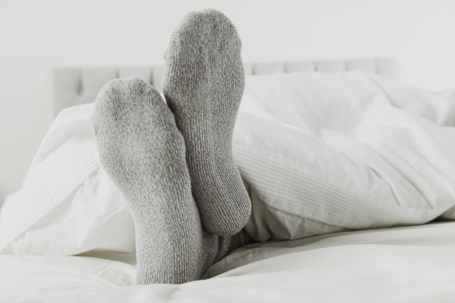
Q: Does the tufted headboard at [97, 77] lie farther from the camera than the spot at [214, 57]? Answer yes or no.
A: yes
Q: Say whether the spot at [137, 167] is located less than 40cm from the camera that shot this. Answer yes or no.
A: no
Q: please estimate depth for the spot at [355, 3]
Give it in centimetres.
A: 290.7cm
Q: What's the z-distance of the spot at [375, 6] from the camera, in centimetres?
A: 292.4cm
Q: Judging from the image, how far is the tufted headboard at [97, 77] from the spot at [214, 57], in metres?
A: 1.532m
